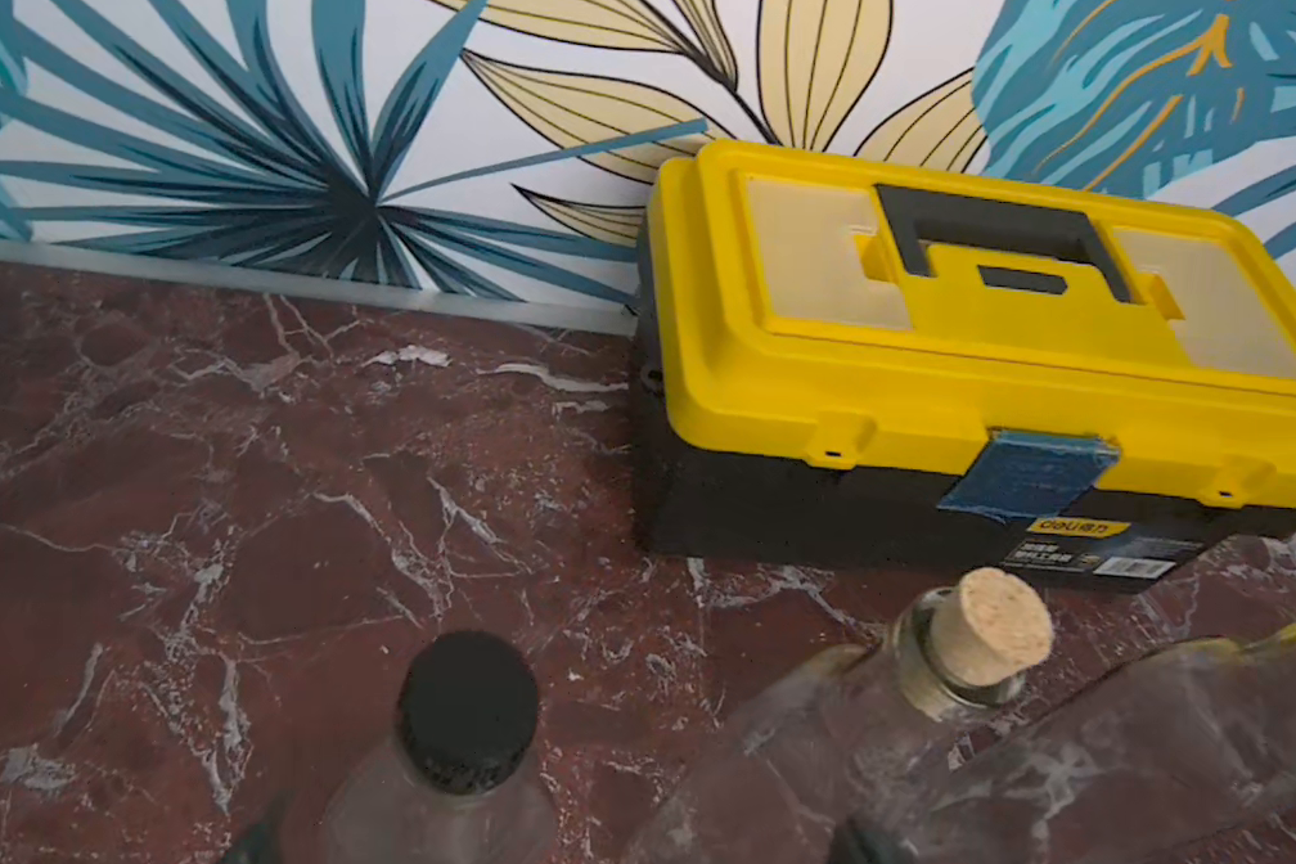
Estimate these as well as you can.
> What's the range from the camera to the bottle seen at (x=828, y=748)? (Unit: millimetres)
About 248 mm.
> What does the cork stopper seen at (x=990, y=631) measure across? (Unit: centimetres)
Somewhere near 2.8 cm.
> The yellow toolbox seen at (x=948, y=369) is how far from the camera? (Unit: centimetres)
38.9 cm.
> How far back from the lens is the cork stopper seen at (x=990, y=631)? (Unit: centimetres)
It's about 19.9 cm away.
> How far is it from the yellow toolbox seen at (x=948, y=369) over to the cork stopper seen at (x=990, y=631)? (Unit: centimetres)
roughly 21.2 cm
